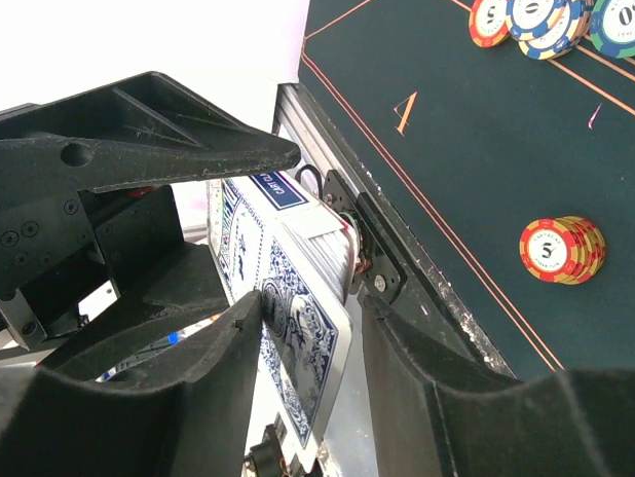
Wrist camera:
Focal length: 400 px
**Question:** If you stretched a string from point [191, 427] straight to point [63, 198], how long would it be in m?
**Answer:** 0.135

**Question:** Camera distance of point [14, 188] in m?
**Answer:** 0.131

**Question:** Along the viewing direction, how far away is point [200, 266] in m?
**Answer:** 0.209

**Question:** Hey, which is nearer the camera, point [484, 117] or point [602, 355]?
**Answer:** point [602, 355]

